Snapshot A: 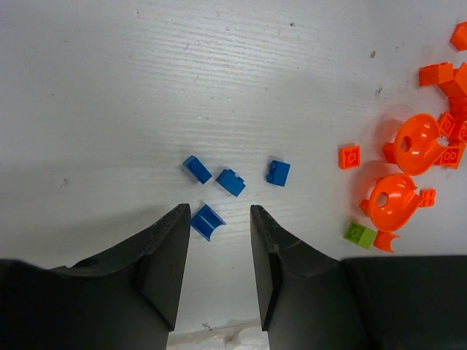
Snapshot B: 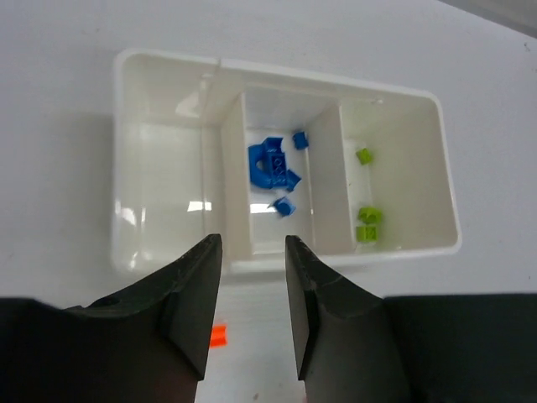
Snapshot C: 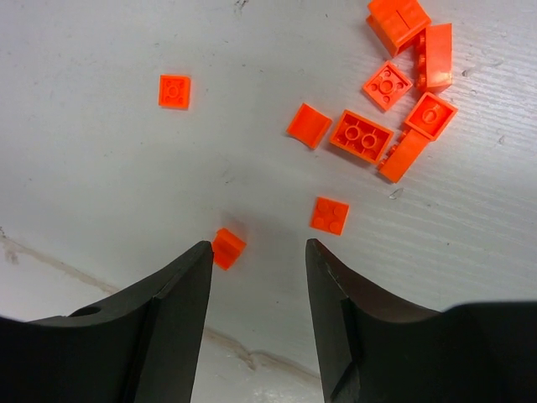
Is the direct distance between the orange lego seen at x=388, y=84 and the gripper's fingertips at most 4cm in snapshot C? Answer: nope
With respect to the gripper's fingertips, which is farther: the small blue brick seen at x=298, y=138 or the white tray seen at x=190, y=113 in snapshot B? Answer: the small blue brick
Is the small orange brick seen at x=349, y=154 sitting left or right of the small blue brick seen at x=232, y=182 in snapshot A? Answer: right
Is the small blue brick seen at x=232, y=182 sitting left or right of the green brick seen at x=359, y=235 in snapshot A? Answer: left
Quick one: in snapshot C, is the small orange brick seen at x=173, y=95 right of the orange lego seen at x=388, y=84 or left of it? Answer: left
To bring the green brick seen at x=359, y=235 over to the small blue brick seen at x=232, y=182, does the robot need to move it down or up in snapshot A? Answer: up
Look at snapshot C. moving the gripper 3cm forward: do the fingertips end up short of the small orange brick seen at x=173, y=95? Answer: yep
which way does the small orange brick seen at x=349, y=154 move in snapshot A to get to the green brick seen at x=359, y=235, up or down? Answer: down
